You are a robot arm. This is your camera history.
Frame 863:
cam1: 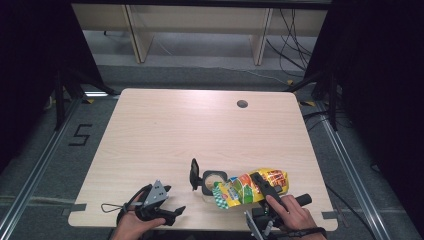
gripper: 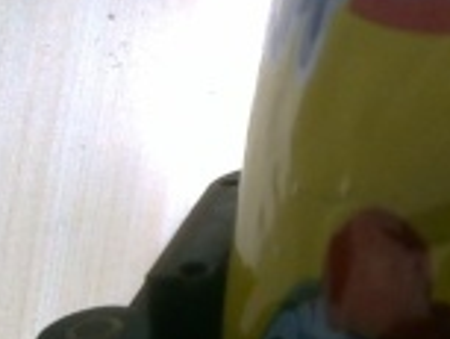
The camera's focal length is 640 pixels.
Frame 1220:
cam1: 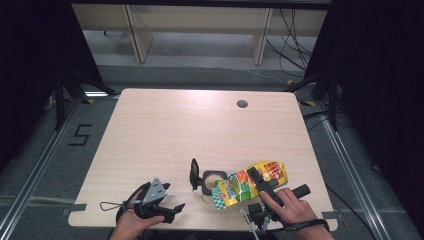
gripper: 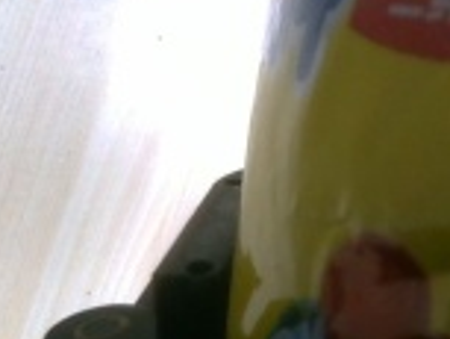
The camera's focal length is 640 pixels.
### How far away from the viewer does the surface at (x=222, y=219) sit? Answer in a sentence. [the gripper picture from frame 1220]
Looking through the camera, the surface at (x=222, y=219) is about 10 centimeters away.

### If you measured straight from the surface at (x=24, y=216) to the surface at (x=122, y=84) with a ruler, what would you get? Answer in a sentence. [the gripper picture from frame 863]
As the crow flies, the surface at (x=24, y=216) to the surface at (x=122, y=84) is 5 centimeters.

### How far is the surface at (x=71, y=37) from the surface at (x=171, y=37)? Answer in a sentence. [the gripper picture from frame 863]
The estimated distance from the surface at (x=171, y=37) to the surface at (x=71, y=37) is 4 centimeters.

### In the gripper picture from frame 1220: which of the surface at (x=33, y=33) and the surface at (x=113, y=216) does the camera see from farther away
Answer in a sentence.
Between the surface at (x=33, y=33) and the surface at (x=113, y=216), the one lying at greater depth is the surface at (x=113, y=216).

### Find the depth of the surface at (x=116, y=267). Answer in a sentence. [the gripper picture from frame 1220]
Looking through the camera, the surface at (x=116, y=267) is about 27 centimeters away.

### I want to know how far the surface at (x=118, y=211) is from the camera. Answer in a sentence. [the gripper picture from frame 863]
The surface at (x=118, y=211) appears at a camera distance of 22 centimeters.

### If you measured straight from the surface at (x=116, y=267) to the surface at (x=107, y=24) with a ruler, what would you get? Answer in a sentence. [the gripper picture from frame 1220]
The actual distance between the surface at (x=116, y=267) and the surface at (x=107, y=24) is close to 10 centimeters.

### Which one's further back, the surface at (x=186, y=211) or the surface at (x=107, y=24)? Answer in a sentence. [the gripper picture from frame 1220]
Of the pair the surface at (x=186, y=211) and the surface at (x=107, y=24), the one farther out is the surface at (x=186, y=211).

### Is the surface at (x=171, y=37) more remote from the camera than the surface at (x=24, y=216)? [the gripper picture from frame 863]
Yes

